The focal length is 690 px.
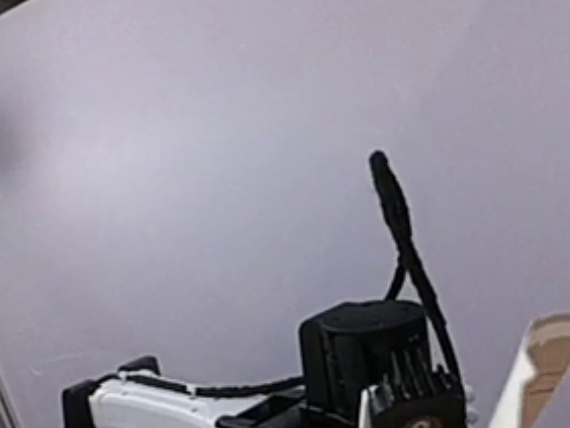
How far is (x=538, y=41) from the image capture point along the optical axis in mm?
773

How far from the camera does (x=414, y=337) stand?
1.077ft

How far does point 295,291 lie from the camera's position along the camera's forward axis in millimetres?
776

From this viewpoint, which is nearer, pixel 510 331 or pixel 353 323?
pixel 353 323

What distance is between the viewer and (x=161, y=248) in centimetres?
79.3

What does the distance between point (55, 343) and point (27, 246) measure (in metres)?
0.122

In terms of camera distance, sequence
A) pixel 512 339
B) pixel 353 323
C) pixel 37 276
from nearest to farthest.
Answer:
pixel 353 323 → pixel 512 339 → pixel 37 276

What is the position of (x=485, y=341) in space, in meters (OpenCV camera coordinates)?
(0.229, 0.145, 0.753)

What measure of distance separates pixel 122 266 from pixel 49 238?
10.2 centimetres

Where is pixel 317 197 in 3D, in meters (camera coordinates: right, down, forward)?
(0.037, -0.018, 0.782)

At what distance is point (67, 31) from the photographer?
0.823 m

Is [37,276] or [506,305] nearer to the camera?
[506,305]

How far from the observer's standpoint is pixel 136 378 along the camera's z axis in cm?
56.0

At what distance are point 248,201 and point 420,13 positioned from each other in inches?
11.80

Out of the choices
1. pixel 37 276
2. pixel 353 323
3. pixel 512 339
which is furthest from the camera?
pixel 37 276

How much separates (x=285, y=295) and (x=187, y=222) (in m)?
0.141

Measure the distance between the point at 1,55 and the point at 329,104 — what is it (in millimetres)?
428

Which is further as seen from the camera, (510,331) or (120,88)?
(120,88)

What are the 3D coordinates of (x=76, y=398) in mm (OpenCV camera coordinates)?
(-180, 149, 550)

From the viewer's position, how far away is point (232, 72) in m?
0.800

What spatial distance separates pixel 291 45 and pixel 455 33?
0.632ft

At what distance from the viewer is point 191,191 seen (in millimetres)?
795

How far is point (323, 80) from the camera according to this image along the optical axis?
31.13 inches
